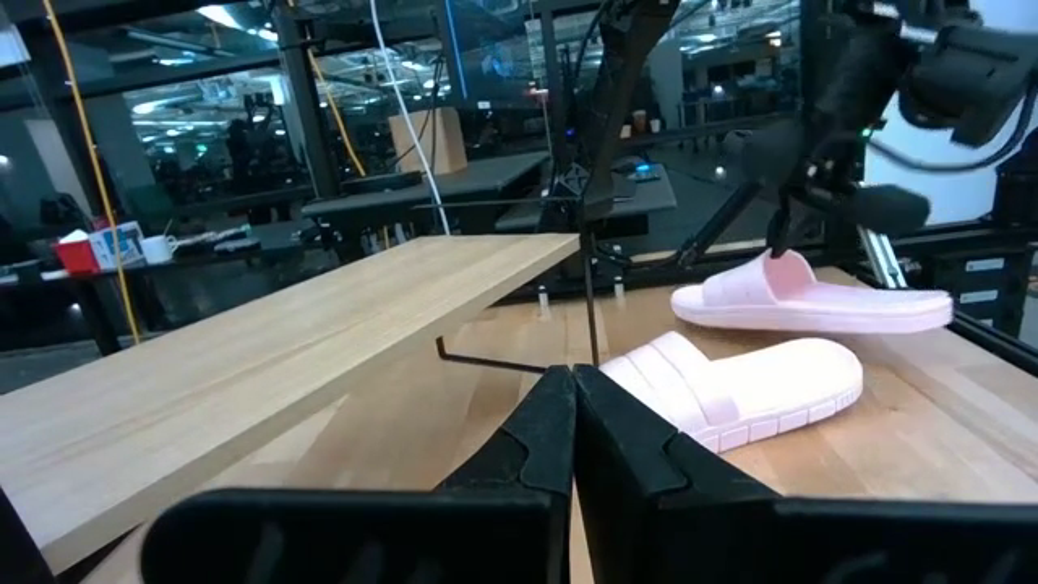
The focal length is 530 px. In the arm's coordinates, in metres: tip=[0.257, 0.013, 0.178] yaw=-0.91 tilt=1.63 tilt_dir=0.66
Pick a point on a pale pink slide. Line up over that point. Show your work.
Pale pink slide: at (743, 398)
Spot straight below the gripper: below the image
Gap right in the image ≈ 0.131 m
Gap up in the image ≈ 0.252 m
Image right, in the arm's axes = (cos(yaw), sin(yaw)) = (cos(-0.91), sin(-0.91)) = (0.614, -0.790)
Image up, in the arm's axes = (-sin(yaw), cos(yaw)) = (0.790, 0.614)
Move = gap right × image right + gap up × image up = 0.131 × (0.614, -0.790) + 0.252 × (0.790, 0.614) = (0.280, 0.051) m
Goal = tip + move = (0.257, 0.013) + (0.280, 0.051) = (0.537, 0.064) m
Distance to move = √(0.280² + 0.051²) = 0.285 m
Lined up to begin with (within 0.02 m)? 0.285 ≥ 0.02, so no
